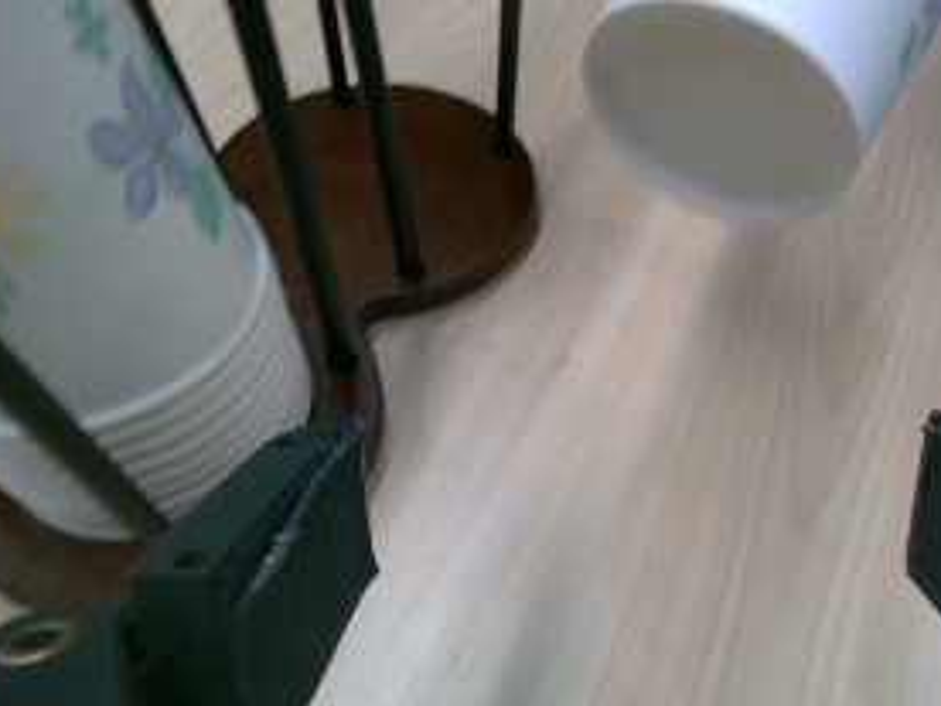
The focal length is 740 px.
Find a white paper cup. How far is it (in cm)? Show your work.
Position in the image: (741, 90)
Edge pixels: (594, 110), (888, 110)
Span in pixels = 888 − 594 = 294 px
Real span ≈ 5.4 cm
Depth = focal length × real span ÷ span in pixels = 740 × 5.4 ÷ 294 = 13.6 cm
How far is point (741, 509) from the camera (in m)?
0.197
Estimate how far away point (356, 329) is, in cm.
20.8
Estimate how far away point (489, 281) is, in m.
0.236
